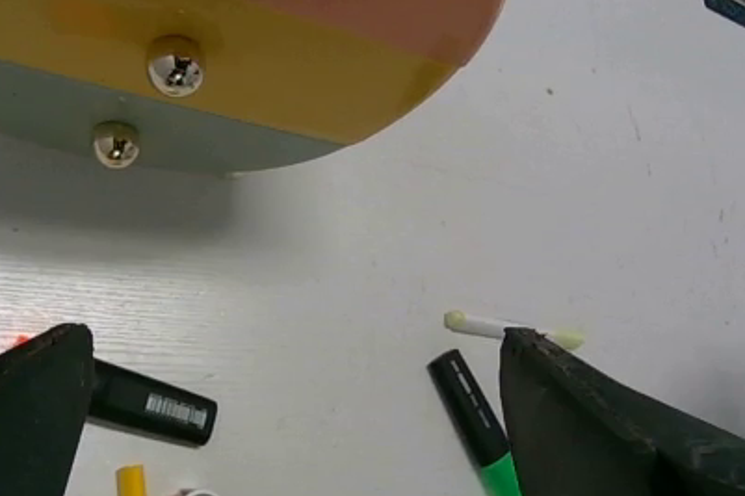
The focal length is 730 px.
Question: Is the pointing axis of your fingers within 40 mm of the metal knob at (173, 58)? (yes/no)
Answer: no

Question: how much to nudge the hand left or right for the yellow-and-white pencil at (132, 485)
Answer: 85 mm left

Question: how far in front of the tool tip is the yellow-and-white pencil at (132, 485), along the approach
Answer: 55 mm

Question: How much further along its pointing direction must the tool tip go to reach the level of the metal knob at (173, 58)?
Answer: 139 mm

